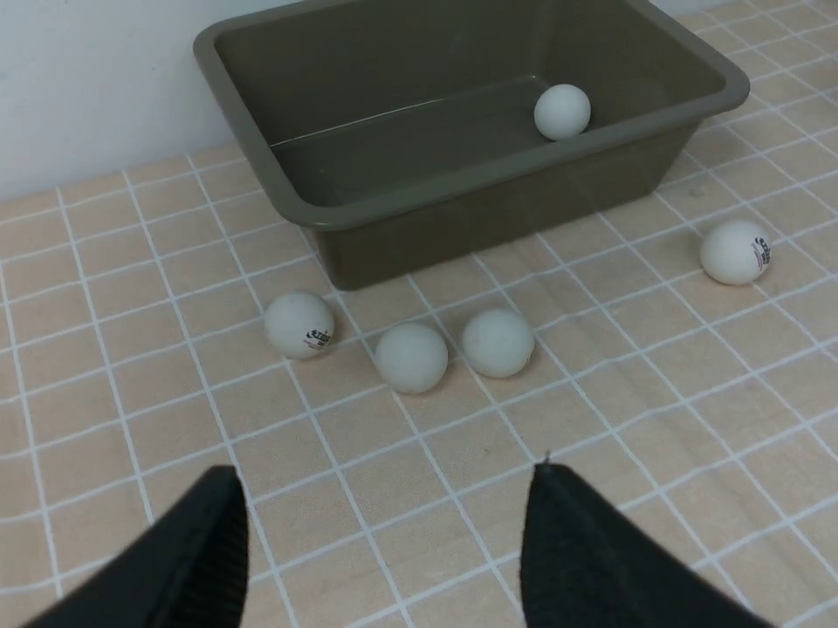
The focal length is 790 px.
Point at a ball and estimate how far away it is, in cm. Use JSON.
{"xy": [497, 338], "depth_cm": 42.7}
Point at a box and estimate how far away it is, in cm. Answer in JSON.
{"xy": [377, 92], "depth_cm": 61.0}
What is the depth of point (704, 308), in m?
0.485
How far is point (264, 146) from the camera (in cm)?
45.5
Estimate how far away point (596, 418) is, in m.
0.433
